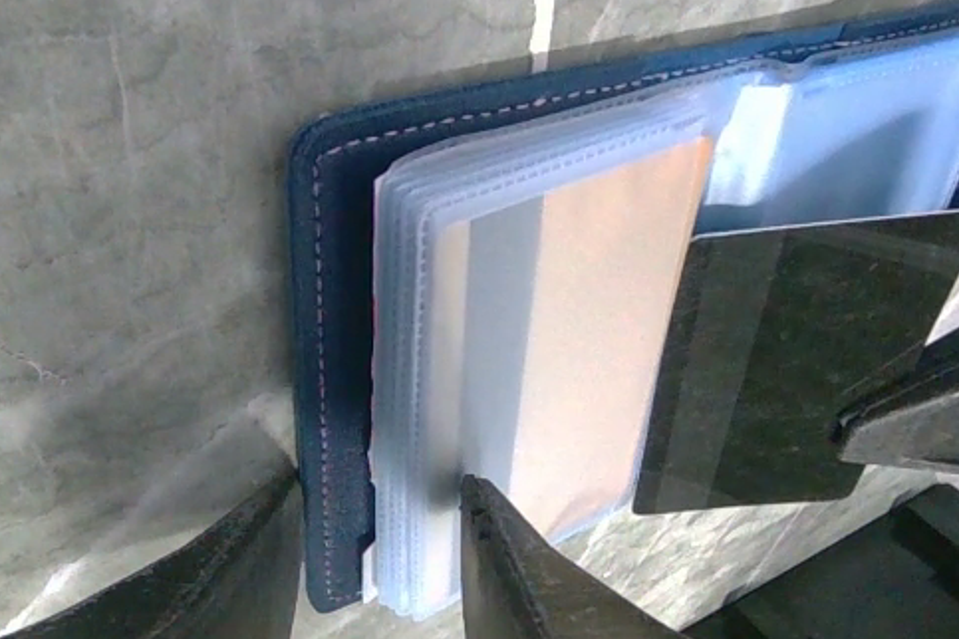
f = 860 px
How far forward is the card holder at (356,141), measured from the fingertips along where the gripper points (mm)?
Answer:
15
